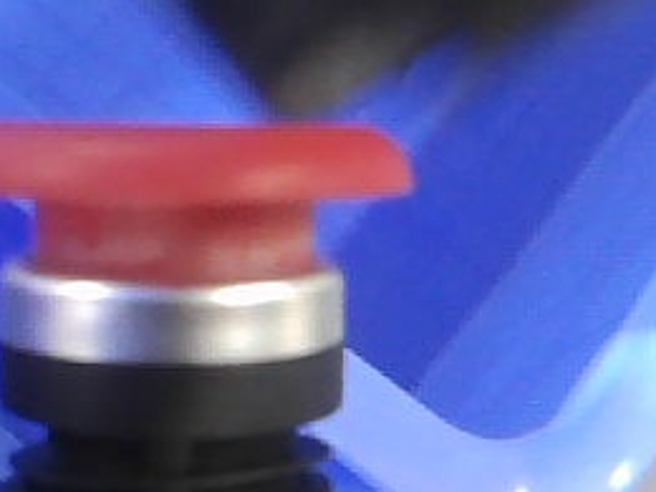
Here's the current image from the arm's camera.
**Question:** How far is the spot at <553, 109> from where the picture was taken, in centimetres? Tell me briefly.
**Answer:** From the viewpoint of this photo, the spot at <553, 109> is 44.6 cm away.

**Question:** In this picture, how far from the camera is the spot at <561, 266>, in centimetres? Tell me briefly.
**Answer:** The spot at <561, 266> lies at roughly 32.1 cm from the camera.

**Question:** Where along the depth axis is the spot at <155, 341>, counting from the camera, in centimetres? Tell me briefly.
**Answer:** From the lens, the spot at <155, 341> is about 10.1 cm away.

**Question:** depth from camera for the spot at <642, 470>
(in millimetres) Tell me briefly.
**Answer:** From where the picture was taken, the spot at <642, 470> is about 194 mm away.

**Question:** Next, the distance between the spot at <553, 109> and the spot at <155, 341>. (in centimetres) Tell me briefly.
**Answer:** The real-world distance between the spot at <553, 109> and the spot at <155, 341> is approximately 36.1 cm.

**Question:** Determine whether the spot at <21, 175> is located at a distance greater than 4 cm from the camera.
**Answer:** Yes

